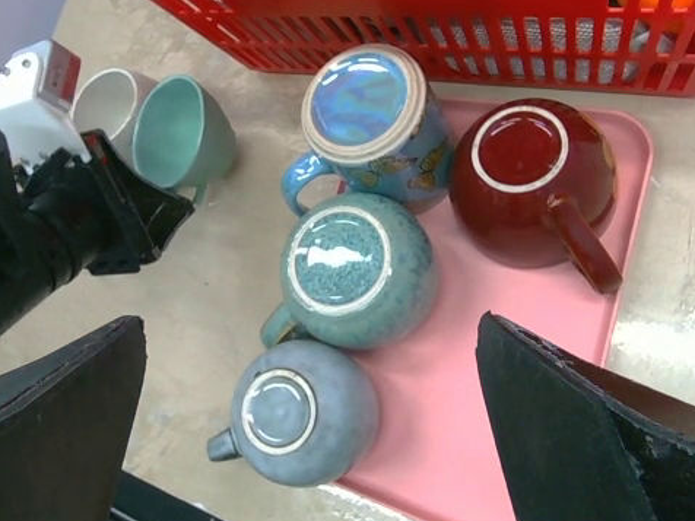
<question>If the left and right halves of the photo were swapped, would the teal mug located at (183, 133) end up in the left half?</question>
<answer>No.</answer>
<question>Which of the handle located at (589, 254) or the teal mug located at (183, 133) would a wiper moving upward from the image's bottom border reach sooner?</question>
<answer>The handle.</answer>
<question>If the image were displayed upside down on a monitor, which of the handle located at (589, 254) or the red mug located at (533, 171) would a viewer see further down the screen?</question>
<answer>The red mug.</answer>
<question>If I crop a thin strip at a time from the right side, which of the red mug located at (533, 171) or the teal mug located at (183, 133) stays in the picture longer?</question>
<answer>The teal mug.</answer>
